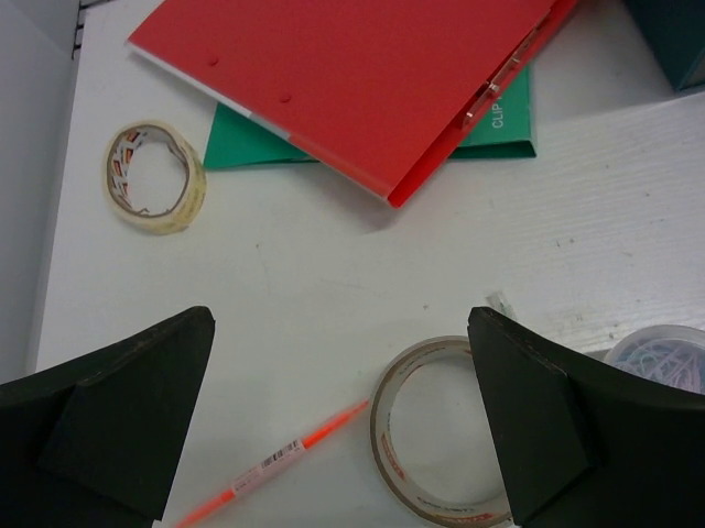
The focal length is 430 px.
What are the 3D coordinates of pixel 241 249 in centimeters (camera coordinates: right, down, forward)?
(-8.0, -1.5, 30.1)

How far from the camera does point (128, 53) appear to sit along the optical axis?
0.40 m

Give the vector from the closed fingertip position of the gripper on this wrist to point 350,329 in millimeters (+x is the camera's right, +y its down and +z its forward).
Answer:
(3, 20, 114)

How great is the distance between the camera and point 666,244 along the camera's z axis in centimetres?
23.8

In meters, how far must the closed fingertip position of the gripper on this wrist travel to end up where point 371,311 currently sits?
0.12

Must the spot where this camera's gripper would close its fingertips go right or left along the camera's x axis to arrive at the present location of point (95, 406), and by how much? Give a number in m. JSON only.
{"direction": "left", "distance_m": 0.045}

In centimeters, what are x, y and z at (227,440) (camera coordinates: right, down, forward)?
(-7.7, 10.3, 25.8)

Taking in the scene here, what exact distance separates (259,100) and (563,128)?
206mm

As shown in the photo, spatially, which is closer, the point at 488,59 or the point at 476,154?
the point at 488,59

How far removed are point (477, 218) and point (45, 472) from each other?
24.5 centimetres

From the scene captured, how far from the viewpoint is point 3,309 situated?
1.243 feet

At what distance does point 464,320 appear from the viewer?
0.821 feet

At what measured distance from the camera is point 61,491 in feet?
0.24

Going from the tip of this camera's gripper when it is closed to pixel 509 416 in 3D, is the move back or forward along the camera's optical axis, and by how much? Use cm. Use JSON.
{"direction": "back", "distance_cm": 3.8}

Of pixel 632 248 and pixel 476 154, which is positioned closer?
pixel 632 248

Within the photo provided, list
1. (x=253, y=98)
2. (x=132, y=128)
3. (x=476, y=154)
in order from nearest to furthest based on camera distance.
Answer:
(x=476, y=154)
(x=253, y=98)
(x=132, y=128)

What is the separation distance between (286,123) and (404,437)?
0.21m

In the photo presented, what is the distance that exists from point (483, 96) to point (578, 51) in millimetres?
91

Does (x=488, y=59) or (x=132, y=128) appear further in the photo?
(x=132, y=128)

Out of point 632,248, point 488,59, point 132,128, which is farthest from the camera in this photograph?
point 132,128

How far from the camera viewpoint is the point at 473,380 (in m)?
0.24

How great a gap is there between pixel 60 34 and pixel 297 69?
0.40 meters

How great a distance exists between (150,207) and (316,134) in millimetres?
151

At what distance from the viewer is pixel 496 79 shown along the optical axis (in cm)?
26.4

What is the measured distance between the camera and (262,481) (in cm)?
24.3

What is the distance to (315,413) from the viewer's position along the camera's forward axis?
252 mm

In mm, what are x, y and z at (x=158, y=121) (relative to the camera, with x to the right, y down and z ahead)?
(-155, -117, 336)
